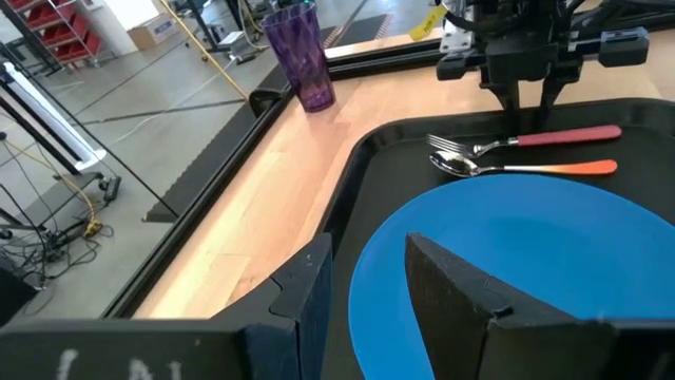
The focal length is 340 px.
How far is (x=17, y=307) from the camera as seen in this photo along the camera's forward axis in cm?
187.1

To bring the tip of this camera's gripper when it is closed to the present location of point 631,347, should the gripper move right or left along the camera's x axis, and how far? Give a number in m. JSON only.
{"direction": "right", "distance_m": 0.020}

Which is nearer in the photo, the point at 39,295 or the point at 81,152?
the point at 39,295

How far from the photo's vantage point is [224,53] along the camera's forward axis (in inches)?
173.41

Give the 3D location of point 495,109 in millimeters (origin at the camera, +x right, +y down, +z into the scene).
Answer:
(206, -112, 453)

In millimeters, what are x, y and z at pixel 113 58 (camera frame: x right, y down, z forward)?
(-3789, -2254, 5649)

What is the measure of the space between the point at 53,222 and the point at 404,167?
2.94 m

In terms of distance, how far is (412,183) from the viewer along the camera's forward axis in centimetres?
39.5

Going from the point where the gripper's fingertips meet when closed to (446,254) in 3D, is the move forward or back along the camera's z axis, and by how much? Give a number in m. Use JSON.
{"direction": "back", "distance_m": 0.022}

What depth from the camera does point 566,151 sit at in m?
0.36

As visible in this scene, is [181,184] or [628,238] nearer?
[628,238]

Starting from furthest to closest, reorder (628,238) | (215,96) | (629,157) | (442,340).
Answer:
(215,96)
(629,157)
(628,238)
(442,340)

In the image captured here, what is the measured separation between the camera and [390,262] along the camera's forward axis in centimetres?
30.0

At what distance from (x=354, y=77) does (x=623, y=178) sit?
0.47 meters

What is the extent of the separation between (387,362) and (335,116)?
16.26 inches

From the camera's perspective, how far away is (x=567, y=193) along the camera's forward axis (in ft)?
0.97

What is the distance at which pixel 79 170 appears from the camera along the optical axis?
265.7 cm

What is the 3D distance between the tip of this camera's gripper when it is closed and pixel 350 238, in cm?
25.3

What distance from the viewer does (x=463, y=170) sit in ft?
1.24

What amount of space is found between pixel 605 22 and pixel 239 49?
4352 millimetres

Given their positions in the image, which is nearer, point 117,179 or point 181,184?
point 181,184

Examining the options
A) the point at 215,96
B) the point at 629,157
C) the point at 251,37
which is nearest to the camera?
the point at 629,157

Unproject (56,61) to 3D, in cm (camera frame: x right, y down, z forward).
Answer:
(-433.4, -201.2, 516.3)

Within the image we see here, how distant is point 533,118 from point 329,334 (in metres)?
0.33

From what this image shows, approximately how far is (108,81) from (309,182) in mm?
5827

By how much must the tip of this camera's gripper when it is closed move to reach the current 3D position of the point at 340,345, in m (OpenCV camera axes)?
(-0.010, 0.106, 0.170)

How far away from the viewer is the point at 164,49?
5.37 metres
